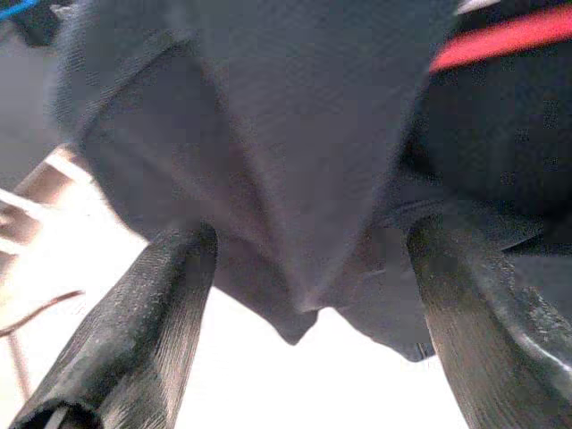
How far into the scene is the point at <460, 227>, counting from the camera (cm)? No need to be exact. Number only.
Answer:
8
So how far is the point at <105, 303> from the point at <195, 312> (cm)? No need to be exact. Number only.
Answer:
2
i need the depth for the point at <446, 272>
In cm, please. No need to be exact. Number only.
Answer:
8
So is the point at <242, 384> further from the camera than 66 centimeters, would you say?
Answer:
Yes.
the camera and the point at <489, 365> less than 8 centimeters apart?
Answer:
Yes.
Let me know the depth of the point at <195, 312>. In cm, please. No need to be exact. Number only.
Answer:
8
